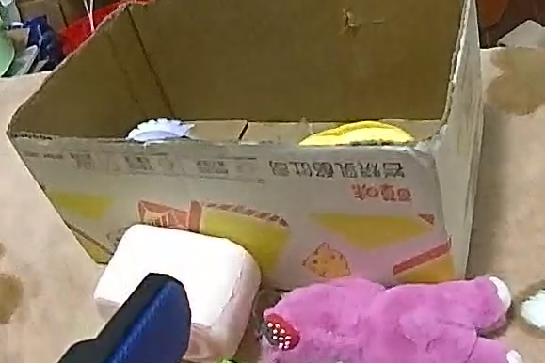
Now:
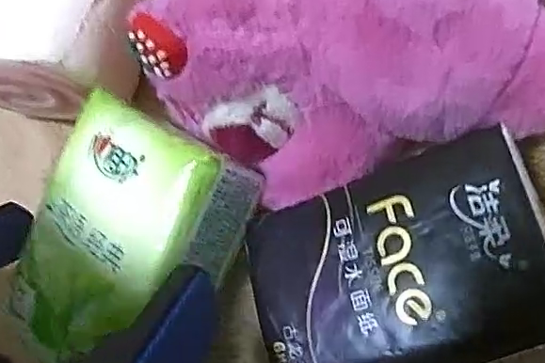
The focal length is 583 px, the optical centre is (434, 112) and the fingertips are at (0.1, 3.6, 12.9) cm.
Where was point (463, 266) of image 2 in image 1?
out of view
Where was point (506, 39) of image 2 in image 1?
[460, 351]
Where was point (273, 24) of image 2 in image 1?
[346, 333]
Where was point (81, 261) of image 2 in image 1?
out of view
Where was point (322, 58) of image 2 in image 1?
[369, 352]
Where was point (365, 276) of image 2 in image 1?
out of view
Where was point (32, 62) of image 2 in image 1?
[191, 322]
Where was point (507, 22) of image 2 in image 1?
[461, 344]
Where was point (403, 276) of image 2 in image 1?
out of view
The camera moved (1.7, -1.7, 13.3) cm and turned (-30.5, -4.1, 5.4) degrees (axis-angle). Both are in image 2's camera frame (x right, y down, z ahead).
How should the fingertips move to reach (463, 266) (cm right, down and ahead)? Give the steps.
Match in image 1: out of view, so can't triangulate
Depth ≈ 10.9 cm
Right of the camera = (x − centre x) × depth ÷ focal length = (463 − 434) × 10.9 ÷ 583 = 0.5 cm
Down from the camera = (y − centre y) × depth ÷ focal length = (266 − 112) × 10.9 ÷ 583 = 2.9 cm
Offset = (right, down, depth) − fingertips = (0.5, 2.9, 10.9) − (0.1, 3.6, 12.9) = (0.4, -0.7, -2.0) cm
Would the fingertips close on that exact spot? maybe
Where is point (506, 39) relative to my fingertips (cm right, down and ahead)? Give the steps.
Match in image 1: (460, 351)
Lens distortion: too large to triangulate
Depth ≈ 11.1 cm
Right of the camera = (x − centre x) × depth ÷ focal length = (506 − 434) × 11.1 ÷ 583 = 1.4 cm
Down from the camera = (y − centre y) × depth ÷ focal length = (39 − 112) × 11.1 ÷ 583 = -1.4 cm
Offset = (right, down, depth) − fingertips = (1.4, -1.4, 11.1) − (0.1, 3.6, 12.9) = (1.3, -5.0, -1.8) cm
Would the fingertips close on that exact spot? no
